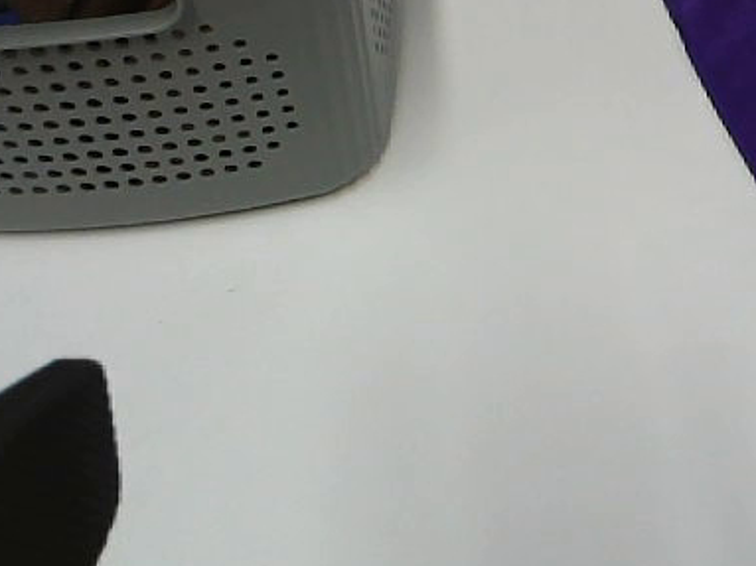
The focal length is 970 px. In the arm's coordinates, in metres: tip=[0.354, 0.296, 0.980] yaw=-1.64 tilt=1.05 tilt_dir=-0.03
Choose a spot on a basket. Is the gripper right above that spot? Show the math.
Basket: pixel (154, 95)
Spot straight below the gripper: below the image
Gap right in the image ~ -0.146 m
Gap up in the image ~ 0.218 m
Image right, in the arm's axes = (cos(yaw), sin(yaw)) = (cos(-1.64), sin(-1.64)) = (-0.069, -0.998)
Image up, in the arm's axes = (-sin(yaw), cos(yaw)) = (0.998, -0.069)
Move = gap right * image right + gap up * image up = -0.146 * (-0.069, -0.998) + 0.218 * (0.998, -0.069) = (0.228, 0.131) m
Goal = tip + move = (0.354, 0.296) + (0.228, 0.131) = (0.582, 0.427) m
Length of the move = sqrt(0.228**2 + 0.131**2) = 0.263 m
Lined up (within 0.02 m)? 0.263 >= 0.02, so no
